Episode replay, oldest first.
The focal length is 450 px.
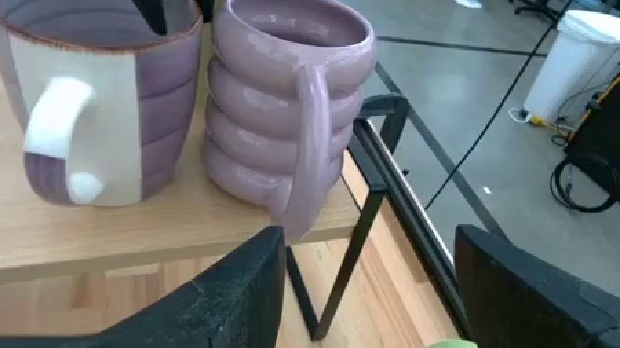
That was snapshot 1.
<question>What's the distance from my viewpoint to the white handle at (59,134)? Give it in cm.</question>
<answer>17.2 cm.</answer>
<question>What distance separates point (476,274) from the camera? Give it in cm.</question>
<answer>9.2 cm.</answer>
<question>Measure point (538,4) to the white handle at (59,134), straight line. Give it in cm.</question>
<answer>514.6 cm.</answer>
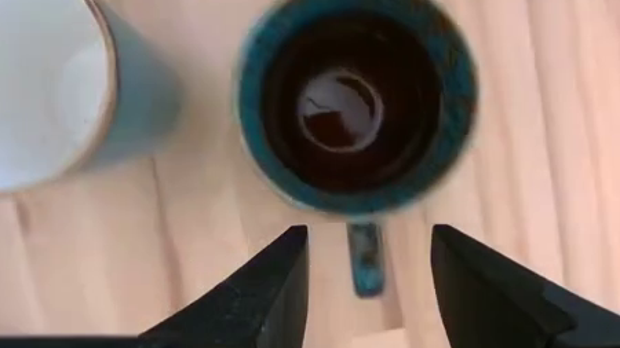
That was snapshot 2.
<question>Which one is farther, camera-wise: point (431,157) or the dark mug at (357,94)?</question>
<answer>The dark mug at (357,94).</answer>
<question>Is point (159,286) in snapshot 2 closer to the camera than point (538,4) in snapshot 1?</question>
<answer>Yes.</answer>
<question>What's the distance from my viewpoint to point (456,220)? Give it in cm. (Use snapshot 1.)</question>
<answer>188.0 cm.</answer>
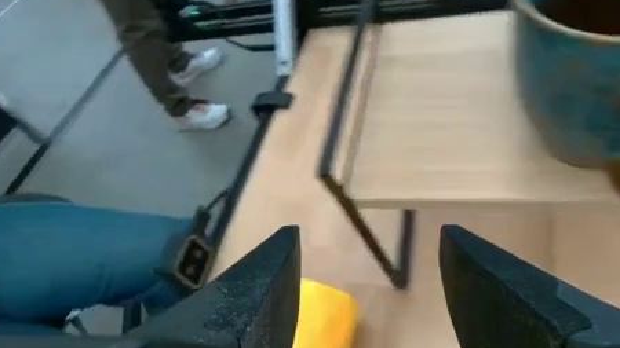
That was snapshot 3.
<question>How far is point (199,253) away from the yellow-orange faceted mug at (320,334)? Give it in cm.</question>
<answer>18.5 cm.</answer>
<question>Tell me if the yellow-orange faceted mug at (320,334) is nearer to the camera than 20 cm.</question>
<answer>No.</answer>
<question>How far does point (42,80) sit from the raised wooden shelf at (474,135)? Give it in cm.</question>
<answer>298.1 cm.</answer>
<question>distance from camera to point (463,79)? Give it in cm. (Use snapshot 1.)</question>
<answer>289.2 cm.</answer>
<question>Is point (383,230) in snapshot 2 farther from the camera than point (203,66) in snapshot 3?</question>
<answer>No.</answer>
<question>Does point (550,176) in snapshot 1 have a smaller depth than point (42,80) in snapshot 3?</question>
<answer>Yes.</answer>
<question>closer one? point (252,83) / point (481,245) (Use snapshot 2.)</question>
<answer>Point (481,245).</answer>
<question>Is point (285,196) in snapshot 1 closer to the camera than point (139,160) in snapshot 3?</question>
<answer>Yes.</answer>
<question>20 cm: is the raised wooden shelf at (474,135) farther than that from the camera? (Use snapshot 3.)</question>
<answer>Yes.</answer>
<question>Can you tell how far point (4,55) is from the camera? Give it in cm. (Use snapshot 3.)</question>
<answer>307.2 cm.</answer>
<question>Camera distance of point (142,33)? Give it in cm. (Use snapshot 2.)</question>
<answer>28.6 cm.</answer>
